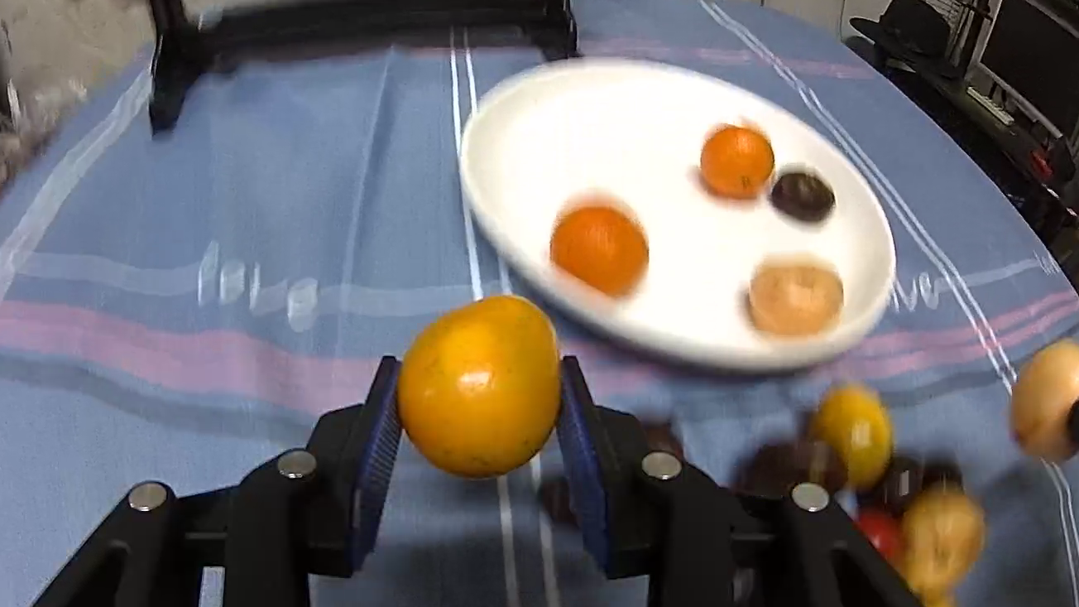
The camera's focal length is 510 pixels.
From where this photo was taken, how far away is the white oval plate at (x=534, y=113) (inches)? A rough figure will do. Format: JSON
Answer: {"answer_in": 12}
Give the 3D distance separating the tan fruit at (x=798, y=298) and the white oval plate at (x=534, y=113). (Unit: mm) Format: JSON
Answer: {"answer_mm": 195}
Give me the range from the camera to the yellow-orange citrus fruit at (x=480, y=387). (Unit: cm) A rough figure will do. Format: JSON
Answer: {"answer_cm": 10}
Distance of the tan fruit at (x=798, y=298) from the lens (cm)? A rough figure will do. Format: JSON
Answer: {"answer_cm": 18}
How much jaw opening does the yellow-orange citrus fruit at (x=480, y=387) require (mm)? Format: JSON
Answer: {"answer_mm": 35}
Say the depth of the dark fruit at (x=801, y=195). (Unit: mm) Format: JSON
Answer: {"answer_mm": 255}
